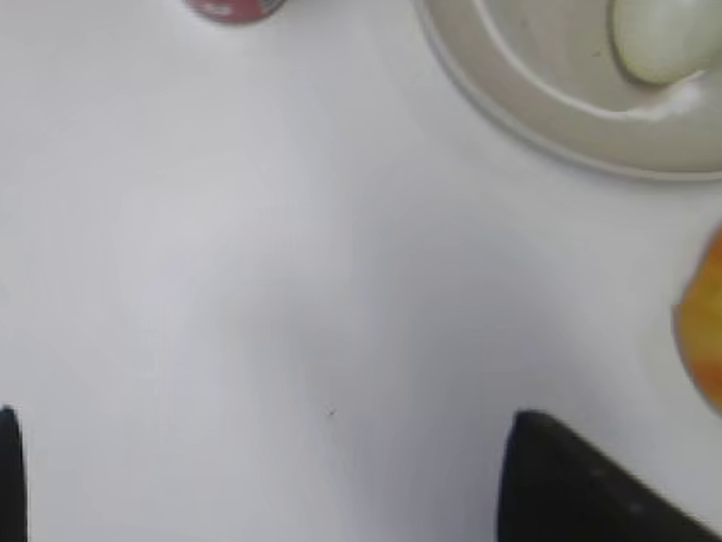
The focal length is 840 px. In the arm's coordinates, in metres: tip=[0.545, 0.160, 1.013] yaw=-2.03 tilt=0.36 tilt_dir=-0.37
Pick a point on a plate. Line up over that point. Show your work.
Plate: at (449, 4)
Going straight down, the gripper lands at: (274, 329)
Error right in the image ≈ 0.069 m
Error up in the image ≈ 0.133 m
Image right, in the arm's axes = (cos(yaw), sin(yaw)) = (cos(-2.03), sin(-2.03)) = (-0.443, -0.896)
Image up, in the arm's axes = (-sin(yaw), cos(yaw)) = (0.896, -0.443)
Move = error right × image right + error up × image up = 0.069 × (-0.443, -0.896) + 0.133 × (0.896, -0.443) = (0.089, -0.121) m
New position = tip + move = (0.545, 0.160) + (0.089, -0.121) = (0.634, 0.039) m
Distance to move = √(0.089² + (-0.121)²) = 0.150 m
Lined up before the move (within 0.02 m)? 0.150 ≥ 0.02, so no
